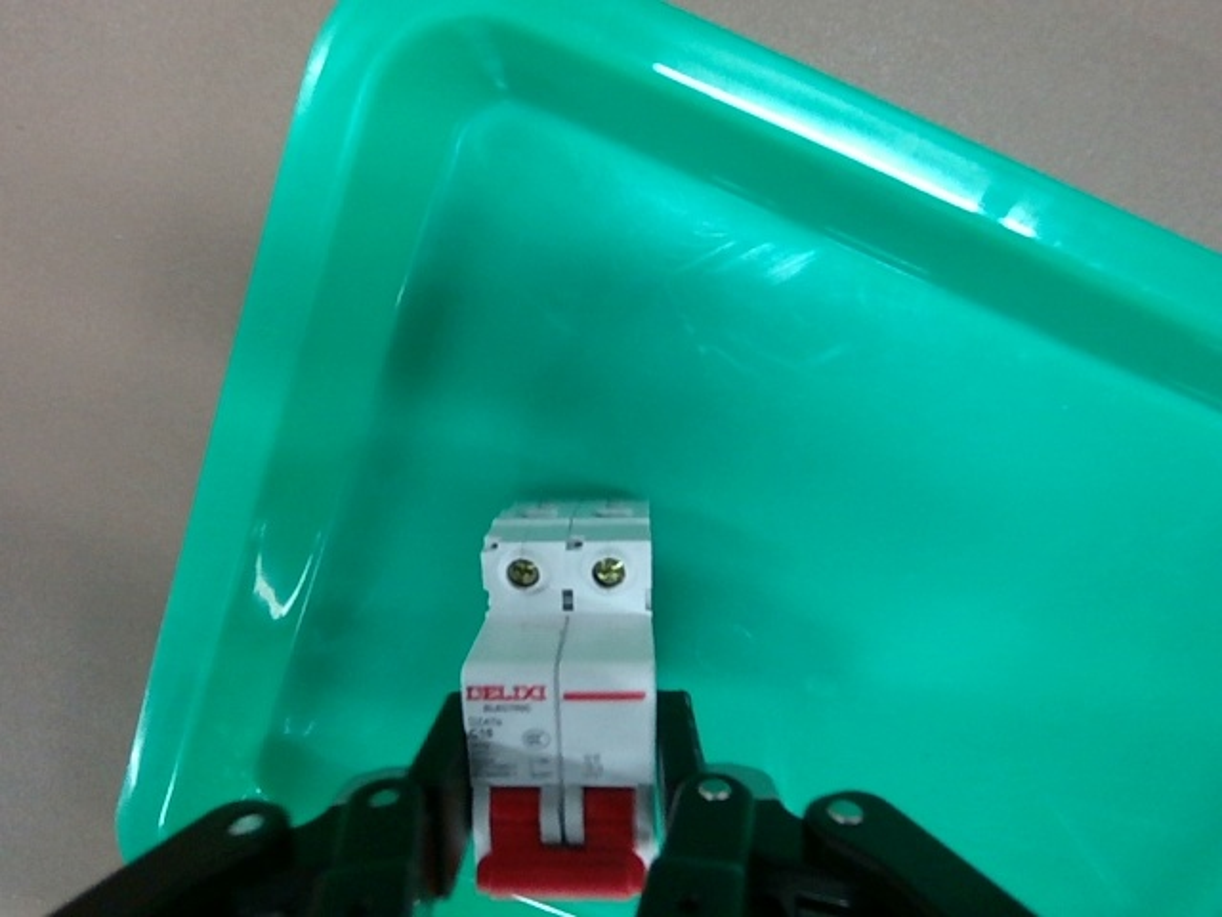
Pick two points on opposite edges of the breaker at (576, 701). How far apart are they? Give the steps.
True size ≈ 3.6 cm
Edges: (461, 703), (655, 700)
Size in the image = sqrt((655 - 461)^2 + (703 - 700)^2) = 194 px
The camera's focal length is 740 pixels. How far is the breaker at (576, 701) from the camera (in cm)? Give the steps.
Distance from the camera = focal length * true size / size in the image = 740 * 3.6 / 194 = 13.7 cm
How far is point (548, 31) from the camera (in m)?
0.141
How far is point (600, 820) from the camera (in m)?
0.138
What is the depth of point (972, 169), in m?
0.140
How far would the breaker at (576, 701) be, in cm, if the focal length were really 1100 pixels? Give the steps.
Distance from the camera = focal length * true size / size in the image = 1100 * 3.6 / 194 = 20.4 cm
